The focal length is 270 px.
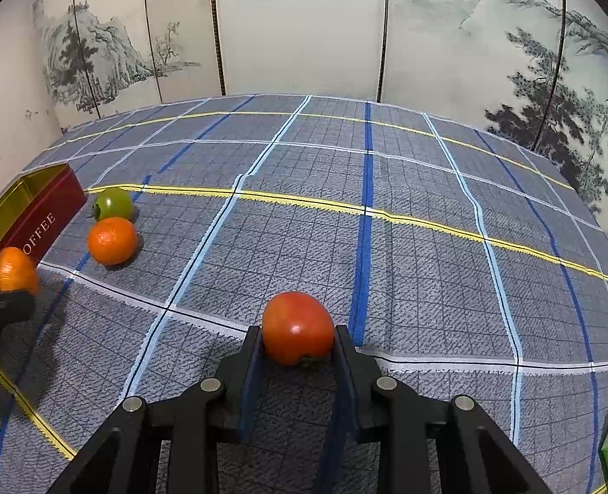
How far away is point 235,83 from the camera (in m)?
0.722

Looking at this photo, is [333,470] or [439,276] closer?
[333,470]

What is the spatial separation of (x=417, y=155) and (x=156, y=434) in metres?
0.320

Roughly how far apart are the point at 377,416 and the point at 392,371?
54 mm

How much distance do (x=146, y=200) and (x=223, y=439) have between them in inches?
8.61

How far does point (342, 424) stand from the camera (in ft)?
0.314

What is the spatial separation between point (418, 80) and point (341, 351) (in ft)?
2.547

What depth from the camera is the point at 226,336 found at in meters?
0.126

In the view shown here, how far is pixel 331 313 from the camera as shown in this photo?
13.5 centimetres

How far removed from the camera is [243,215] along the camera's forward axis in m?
0.190

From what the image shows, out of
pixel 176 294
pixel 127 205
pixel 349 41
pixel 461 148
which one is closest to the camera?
pixel 176 294

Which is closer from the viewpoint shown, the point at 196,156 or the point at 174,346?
the point at 174,346

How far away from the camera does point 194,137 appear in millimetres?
305

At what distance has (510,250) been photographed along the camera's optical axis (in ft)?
0.559

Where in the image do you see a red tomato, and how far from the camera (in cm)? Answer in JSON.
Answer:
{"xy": [298, 327], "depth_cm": 10.1}

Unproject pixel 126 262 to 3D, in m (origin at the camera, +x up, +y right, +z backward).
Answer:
(-0.009, -0.127, -0.159)

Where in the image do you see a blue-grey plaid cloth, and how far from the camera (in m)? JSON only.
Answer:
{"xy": [384, 241], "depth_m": 0.172}

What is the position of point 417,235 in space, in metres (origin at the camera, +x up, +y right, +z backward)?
(0.009, 0.081, -0.177)

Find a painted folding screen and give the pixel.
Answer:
[298, 30]

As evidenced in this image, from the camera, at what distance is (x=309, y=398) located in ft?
0.342
